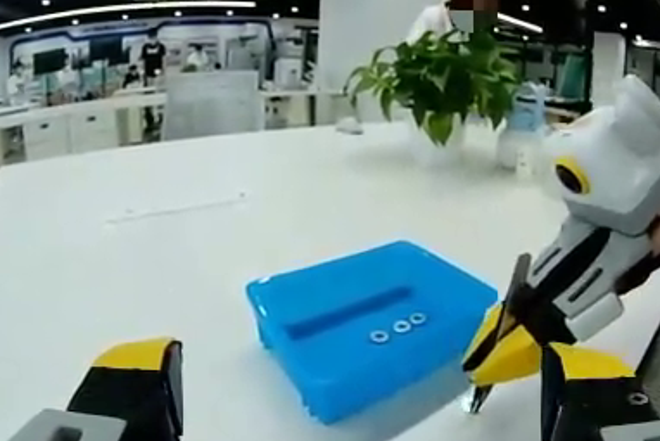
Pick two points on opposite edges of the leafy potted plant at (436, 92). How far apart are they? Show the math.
Real span ≈ 24.8 cm
Edge pixels: (413, 43), (460, 141)
Apparent span = √((460 - 413)² + (141 - 43)²) = 109 px
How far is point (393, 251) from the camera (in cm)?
34.3
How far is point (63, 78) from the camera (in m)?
3.662
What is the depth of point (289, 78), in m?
3.566
